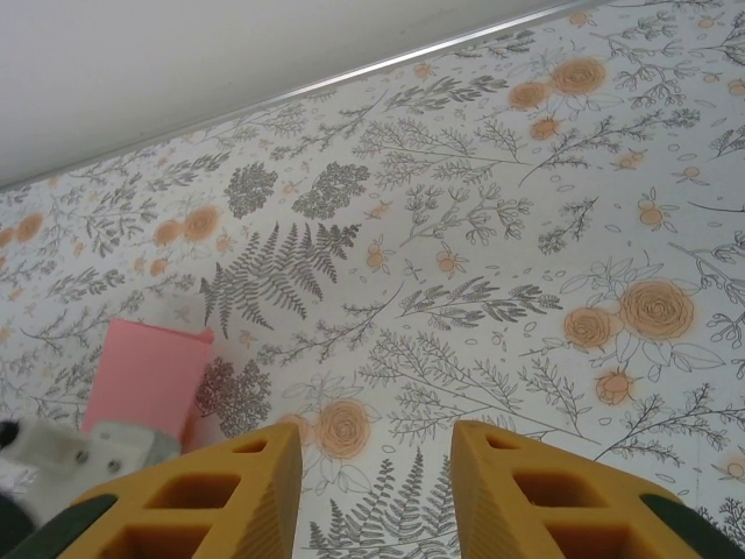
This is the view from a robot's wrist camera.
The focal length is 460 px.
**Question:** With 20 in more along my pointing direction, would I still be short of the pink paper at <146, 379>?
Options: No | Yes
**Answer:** No

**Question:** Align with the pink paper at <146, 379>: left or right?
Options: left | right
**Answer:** left

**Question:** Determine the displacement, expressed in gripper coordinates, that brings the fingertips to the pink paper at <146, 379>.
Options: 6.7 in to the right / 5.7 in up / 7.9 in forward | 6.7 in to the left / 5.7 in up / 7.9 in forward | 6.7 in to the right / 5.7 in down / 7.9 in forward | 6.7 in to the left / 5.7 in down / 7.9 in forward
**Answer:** 6.7 in to the left / 5.7 in down / 7.9 in forward

